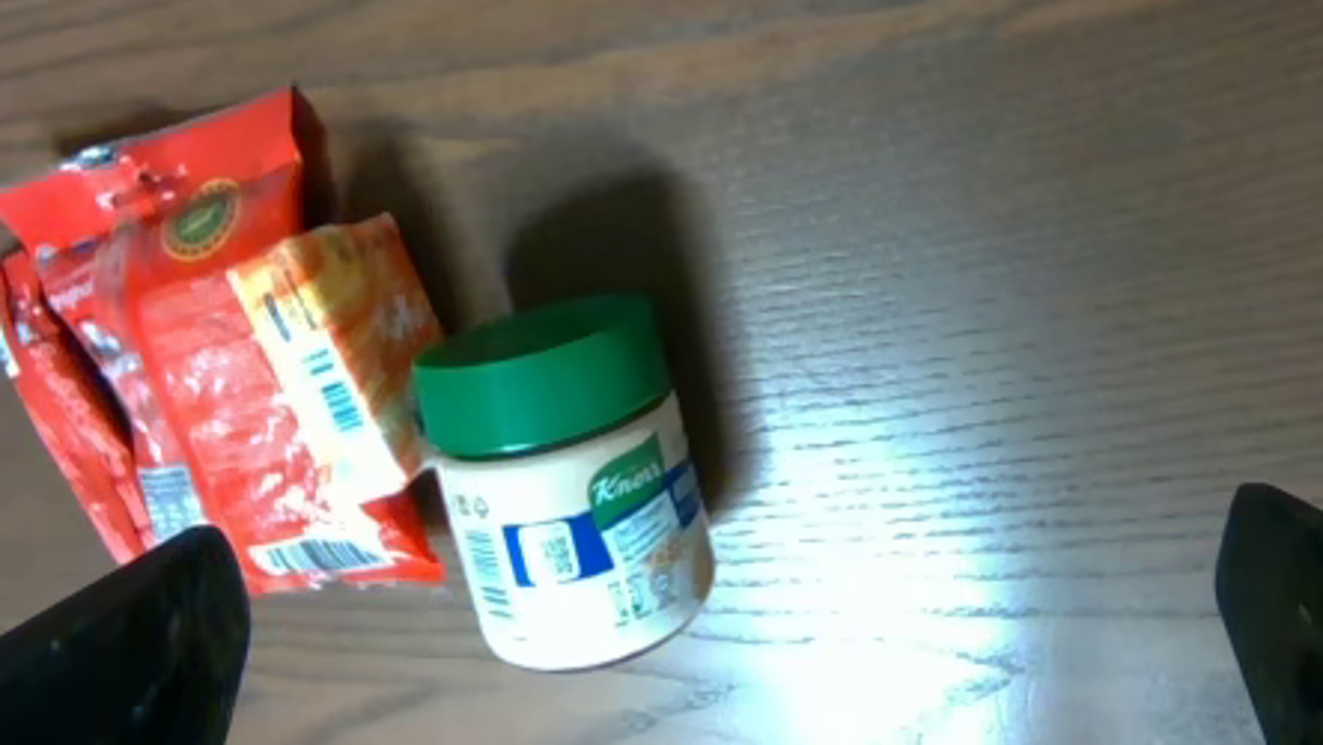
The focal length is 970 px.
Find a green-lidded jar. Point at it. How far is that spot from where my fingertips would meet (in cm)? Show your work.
Where the fingertips would meet: pixel (704, 592), depth ≈ 9.5 cm
Green-lidded jar: pixel (546, 394), depth ≈ 23.2 cm
Forward = object depth − fingertip depth = 23.2 − 9.5 = 13.7 cm
Right of the fingertips ≈ -3.8 cm
Down from the fingertips ≈ 0.3 cm
Straight-line distance = √(forward² + right² + down²) = √(13.7² + (-3.8)² + 0.3²) = 14.2 cm
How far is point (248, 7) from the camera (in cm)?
30.3
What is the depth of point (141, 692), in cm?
8.0
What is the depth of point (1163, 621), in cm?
26.4
